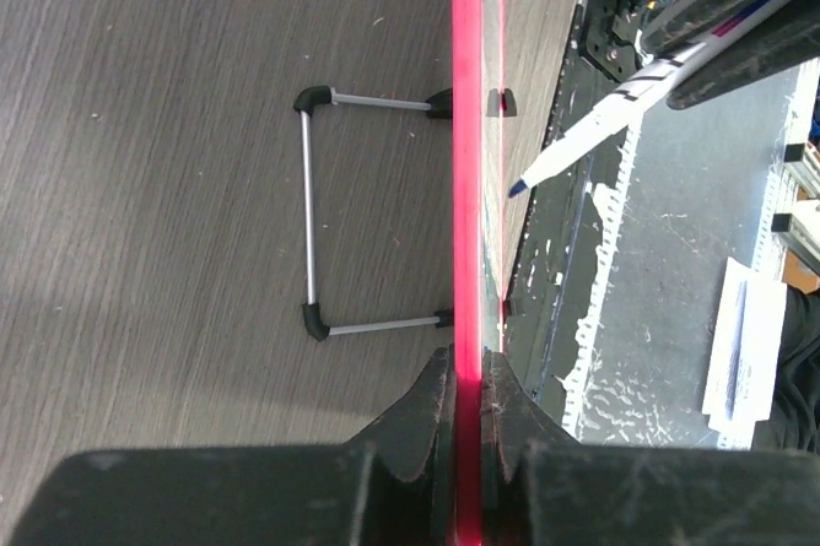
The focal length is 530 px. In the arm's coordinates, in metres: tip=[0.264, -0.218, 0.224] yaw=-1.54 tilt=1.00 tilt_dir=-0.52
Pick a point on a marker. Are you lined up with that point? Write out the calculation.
Marker: at (668, 70)
Where the gripper would land if it went straight down: (241, 309)
Gap right in the picture ≈ 0.047 m
Gap up in the picture ≈ 0.082 m
Picture right, in the arm's axes = (cos(yaw), sin(yaw)) = (cos(-1.54), sin(-1.54)) = (0.031, -1.000)
Picture up, in the arm's axes = (-sin(yaw), cos(yaw)) = (1.000, 0.031)
Move = gap right · picture right + gap up · picture up = 0.047 · (0.031, -1.000) + 0.082 · (1.000, 0.031) = (0.083, -0.044) m
Target = tip + move = (0.264, -0.218) + (0.083, -0.044) = (0.347, -0.262) m
Length of the move = √(0.083² + (-0.044)²) = 0.094 m
Lined up (within 0.02 m)? 0.094 ≥ 0.02, so no
